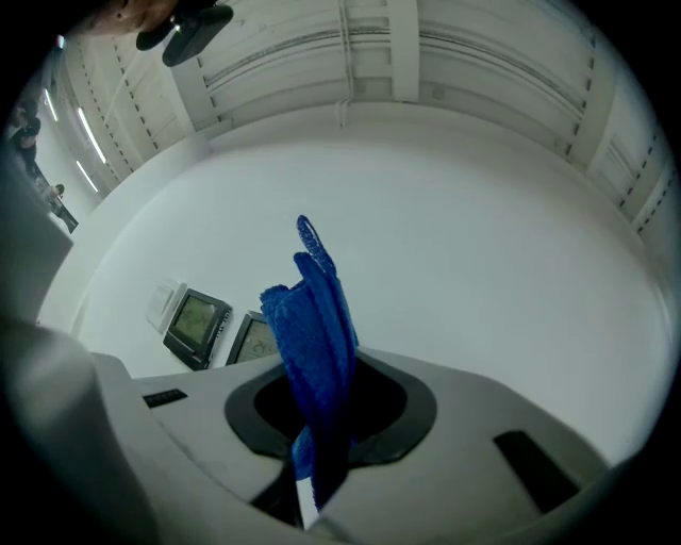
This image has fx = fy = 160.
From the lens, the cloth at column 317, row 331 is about 7.3 centimeters away.
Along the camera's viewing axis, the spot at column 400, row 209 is 23.8 centimeters out.
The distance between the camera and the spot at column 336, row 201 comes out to 27.0 centimeters.
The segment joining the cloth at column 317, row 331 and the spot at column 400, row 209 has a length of 23.2 centimeters.
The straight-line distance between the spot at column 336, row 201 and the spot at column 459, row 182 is 27.8 centimeters.
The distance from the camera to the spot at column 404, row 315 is 14.1 centimeters.
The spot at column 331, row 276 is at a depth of 9.5 centimeters.
